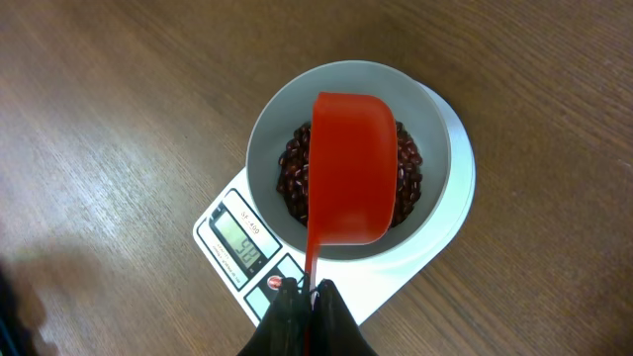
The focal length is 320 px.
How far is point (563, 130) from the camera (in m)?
0.234
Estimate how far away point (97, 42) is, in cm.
38.9
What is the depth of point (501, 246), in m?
0.231
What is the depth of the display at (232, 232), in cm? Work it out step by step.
True span ≈ 5.0 cm
Opposite edges: (219, 215), (254, 261)
Span in pixels = √((254 - 219)² + (261 - 215)²) = 58 px
Depth = focal length × true span / span in pixels = 320 × 5.0 / 58 = 27.6 cm
